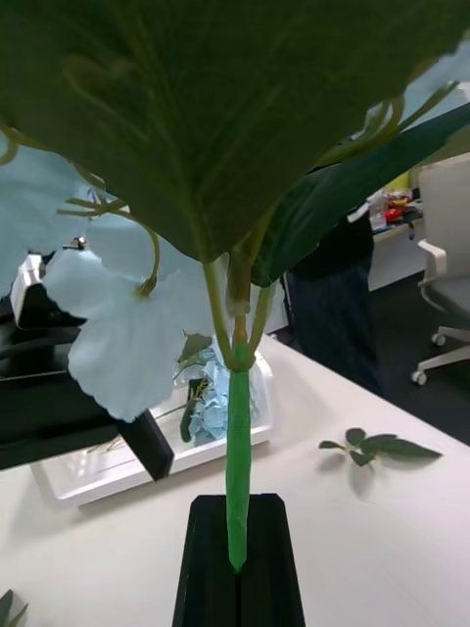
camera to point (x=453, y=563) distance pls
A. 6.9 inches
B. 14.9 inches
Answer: B. 14.9 inches
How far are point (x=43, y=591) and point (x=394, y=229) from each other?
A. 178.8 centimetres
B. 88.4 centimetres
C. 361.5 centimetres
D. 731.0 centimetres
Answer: A. 178.8 centimetres
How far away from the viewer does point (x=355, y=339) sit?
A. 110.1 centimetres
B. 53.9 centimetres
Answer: A. 110.1 centimetres
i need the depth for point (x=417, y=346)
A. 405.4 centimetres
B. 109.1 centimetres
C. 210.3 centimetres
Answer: C. 210.3 centimetres
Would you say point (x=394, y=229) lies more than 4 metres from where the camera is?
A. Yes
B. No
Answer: B. No
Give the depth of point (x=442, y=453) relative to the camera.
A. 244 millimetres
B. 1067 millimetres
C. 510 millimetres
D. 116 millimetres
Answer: C. 510 millimetres
